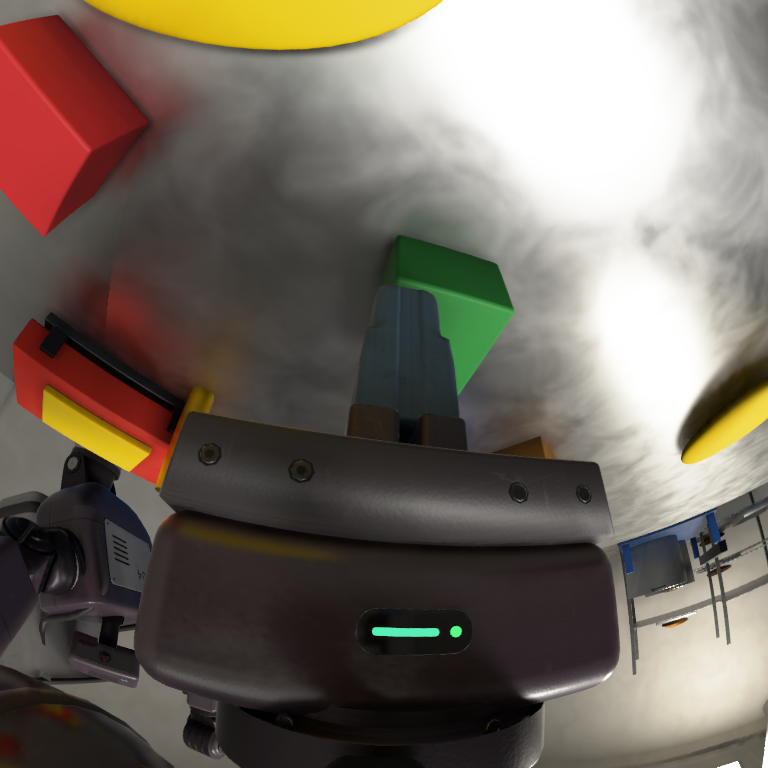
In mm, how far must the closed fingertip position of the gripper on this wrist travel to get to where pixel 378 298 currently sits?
22

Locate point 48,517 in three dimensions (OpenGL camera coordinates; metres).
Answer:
(-0.633, -0.252, -0.426)

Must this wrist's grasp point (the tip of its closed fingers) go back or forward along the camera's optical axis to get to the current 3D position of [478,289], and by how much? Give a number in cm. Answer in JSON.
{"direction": "forward", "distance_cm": 1.8}

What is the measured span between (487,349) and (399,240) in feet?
0.217

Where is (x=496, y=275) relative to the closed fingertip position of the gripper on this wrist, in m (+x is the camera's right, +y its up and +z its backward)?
(0.050, 0.032, -0.032)

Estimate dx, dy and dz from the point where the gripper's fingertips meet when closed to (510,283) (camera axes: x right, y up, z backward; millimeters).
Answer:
(64, 34, -51)

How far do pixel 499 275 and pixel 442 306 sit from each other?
0.041 meters

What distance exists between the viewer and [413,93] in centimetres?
10.9

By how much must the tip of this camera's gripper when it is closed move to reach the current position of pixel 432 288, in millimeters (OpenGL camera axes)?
(15, 18, -10)

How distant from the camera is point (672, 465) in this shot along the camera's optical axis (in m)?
0.366

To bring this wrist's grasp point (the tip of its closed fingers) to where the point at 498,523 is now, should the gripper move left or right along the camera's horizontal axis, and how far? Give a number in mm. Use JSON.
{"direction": "right", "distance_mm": 17}

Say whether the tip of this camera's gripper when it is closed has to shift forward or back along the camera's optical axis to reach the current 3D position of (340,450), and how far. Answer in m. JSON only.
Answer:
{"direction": "back", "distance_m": 0.063}

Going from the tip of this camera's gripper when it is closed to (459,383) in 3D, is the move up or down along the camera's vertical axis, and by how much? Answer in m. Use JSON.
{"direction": "down", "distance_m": 0.020}

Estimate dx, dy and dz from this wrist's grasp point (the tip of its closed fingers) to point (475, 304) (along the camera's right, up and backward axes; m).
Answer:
(0.034, 0.013, -0.015)

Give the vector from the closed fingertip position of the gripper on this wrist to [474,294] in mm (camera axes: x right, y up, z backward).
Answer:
(33, 17, -15)

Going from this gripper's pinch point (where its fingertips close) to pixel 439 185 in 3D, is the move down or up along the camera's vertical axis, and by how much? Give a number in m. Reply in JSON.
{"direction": "up", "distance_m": 0.068}

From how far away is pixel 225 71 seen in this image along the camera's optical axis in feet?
0.317

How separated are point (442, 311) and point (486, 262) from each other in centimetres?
4.4

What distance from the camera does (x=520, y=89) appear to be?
4.00 inches

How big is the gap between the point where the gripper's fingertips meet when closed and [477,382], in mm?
134
